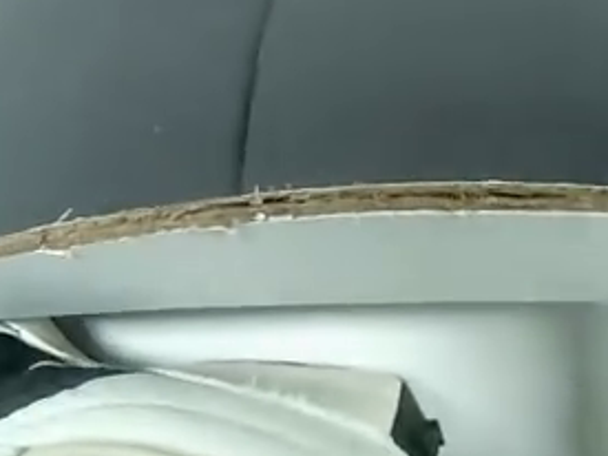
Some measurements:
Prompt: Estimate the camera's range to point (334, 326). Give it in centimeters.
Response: approximately 16.1 cm

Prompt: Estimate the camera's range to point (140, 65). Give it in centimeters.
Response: approximately 23.1 cm

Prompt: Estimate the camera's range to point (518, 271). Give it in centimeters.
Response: approximately 8.2 cm

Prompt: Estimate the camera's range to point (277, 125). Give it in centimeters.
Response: approximately 19.5 cm

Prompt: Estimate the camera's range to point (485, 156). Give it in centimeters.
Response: approximately 16.7 cm

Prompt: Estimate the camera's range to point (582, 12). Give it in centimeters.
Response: approximately 17.2 cm

